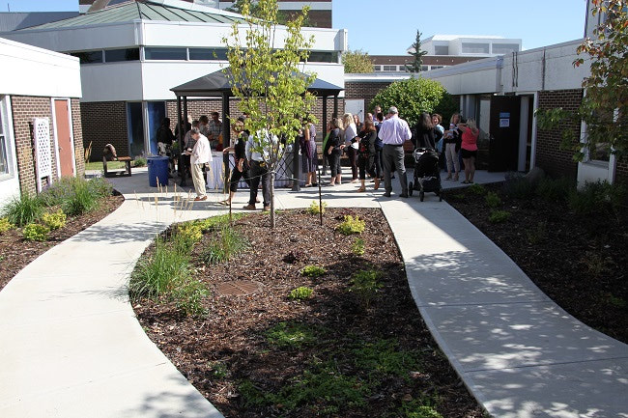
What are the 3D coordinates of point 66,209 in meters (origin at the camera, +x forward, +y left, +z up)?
(11.43, 4.76, 0.00)

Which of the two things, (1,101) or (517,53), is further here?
(517,53)

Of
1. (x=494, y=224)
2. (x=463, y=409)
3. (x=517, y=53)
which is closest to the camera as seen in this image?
(x=463, y=409)

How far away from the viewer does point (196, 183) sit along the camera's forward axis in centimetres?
1281

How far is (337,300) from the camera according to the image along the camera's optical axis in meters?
6.66

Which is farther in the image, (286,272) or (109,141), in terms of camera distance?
(109,141)

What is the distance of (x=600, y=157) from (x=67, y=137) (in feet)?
43.2

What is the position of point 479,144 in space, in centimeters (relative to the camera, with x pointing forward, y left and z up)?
(1794, -500, 195)

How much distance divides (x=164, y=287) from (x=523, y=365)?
3.94 meters

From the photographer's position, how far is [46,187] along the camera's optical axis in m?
13.7

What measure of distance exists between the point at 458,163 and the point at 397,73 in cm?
1433

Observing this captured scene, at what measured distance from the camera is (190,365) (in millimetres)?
5188

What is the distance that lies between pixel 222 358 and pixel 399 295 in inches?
92.5

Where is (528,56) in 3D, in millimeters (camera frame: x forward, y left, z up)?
(15812, -5692, 4060)

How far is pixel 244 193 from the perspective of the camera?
1419 centimetres

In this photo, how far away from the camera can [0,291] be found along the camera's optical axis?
23.1 ft

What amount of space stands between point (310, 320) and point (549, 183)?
26.2ft

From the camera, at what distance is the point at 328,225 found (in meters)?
10.2

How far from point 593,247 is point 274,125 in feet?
16.5

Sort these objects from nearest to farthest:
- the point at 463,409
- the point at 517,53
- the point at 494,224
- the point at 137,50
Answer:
the point at 463,409 < the point at 494,224 < the point at 517,53 < the point at 137,50

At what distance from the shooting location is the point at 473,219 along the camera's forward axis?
10.6 metres

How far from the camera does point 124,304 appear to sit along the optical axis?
6.51m

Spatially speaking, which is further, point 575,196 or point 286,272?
point 575,196
